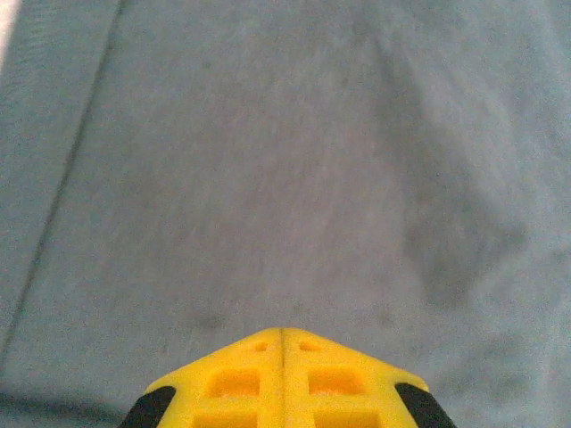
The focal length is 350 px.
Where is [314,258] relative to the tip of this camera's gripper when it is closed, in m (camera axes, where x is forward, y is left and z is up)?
(0.046, -0.013, 0.018)

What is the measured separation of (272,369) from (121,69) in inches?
4.01

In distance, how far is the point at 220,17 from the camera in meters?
0.114

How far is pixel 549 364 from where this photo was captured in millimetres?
176

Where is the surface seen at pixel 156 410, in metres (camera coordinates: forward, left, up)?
(0.056, 0.020, -0.032)

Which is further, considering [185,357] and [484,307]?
[484,307]

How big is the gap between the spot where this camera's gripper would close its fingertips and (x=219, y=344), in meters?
0.055

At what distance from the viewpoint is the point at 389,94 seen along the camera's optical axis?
131mm

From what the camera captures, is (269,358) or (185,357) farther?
(185,357)

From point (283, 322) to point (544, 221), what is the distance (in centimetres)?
12.6

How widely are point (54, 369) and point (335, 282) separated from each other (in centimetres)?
11.1

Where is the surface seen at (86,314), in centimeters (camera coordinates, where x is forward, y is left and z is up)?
(12.7, 7.1, -3.6)

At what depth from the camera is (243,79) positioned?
0.120 metres

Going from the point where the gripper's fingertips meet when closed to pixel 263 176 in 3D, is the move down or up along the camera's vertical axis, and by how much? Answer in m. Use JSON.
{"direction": "up", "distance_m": 0.049}

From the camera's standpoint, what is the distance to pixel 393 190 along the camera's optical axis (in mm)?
139

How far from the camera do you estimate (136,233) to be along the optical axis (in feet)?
0.407

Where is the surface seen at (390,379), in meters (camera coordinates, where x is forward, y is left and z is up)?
(0.065, -0.020, -0.030)

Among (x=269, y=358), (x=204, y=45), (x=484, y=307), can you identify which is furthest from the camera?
(x=484, y=307)

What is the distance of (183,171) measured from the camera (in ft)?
0.403

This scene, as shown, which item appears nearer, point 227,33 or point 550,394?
point 227,33

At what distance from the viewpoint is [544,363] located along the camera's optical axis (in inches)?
6.89

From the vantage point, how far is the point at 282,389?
62 mm

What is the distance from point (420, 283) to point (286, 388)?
10.7cm

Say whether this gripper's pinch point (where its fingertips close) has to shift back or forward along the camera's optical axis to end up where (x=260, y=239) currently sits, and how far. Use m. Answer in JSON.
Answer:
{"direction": "forward", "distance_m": 0.041}

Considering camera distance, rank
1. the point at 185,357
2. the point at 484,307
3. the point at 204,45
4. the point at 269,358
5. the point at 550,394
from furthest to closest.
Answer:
1. the point at 550,394
2. the point at 484,307
3. the point at 185,357
4. the point at 204,45
5. the point at 269,358

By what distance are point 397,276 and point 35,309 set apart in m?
0.139

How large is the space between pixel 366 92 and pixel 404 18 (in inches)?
1.16
